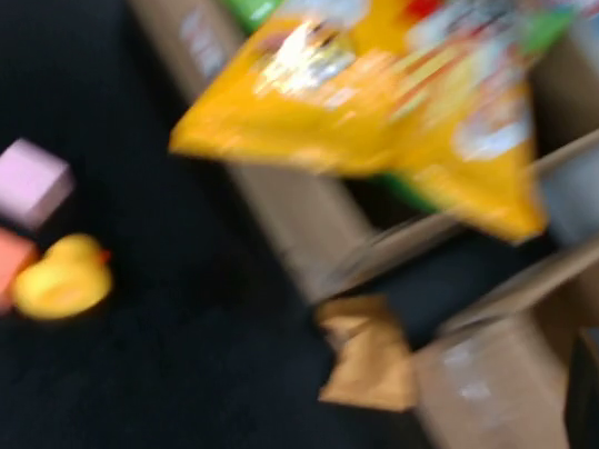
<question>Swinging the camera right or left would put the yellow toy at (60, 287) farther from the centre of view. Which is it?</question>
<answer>Right.</answer>
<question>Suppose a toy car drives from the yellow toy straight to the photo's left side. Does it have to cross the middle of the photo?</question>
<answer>No.</answer>
